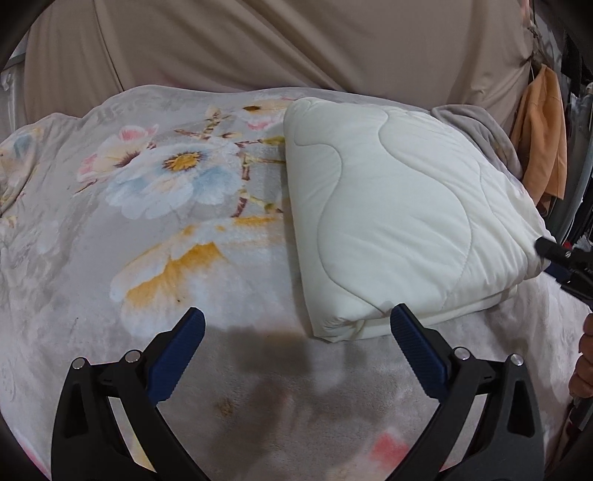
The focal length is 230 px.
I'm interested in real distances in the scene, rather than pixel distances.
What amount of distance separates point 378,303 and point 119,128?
21.36 inches

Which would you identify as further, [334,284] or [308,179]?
[308,179]

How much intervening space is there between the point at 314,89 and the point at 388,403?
2.004 feet

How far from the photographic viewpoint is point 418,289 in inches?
4.89

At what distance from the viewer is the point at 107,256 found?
178 millimetres

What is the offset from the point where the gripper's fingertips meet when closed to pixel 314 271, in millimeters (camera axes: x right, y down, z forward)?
(12, -16, 10)

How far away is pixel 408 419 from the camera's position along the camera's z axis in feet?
0.354

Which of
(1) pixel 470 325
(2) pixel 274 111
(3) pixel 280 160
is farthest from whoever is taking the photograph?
(2) pixel 274 111

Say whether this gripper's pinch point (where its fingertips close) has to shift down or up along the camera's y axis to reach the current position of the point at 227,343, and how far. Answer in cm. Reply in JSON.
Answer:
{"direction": "down", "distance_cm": 3.6}

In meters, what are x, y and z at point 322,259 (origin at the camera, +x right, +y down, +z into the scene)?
(0.017, 0.011, 0.139)

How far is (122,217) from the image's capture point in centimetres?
21.5

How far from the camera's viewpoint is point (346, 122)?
203 millimetres

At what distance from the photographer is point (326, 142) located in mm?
198

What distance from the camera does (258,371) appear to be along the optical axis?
0.435 feet

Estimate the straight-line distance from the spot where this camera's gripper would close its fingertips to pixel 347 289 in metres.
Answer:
0.031

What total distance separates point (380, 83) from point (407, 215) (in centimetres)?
55.1

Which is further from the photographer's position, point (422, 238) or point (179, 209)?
point (179, 209)

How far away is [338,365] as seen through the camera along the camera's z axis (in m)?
0.137

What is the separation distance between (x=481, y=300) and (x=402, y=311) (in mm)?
124

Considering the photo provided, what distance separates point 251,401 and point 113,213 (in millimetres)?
264

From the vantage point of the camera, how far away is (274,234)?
0.218 metres

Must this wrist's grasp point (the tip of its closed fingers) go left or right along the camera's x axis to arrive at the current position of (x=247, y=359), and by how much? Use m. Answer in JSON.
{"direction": "left", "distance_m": 0.032}

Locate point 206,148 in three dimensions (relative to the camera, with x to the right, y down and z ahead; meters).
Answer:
(-0.142, -0.149, 0.324)

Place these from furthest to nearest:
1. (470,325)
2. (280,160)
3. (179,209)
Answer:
(280,160)
(179,209)
(470,325)

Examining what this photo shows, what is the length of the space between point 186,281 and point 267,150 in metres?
0.240

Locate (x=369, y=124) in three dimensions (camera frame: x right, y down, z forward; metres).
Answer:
(0.073, -0.116, 0.196)

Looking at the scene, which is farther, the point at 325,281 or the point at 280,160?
the point at 280,160
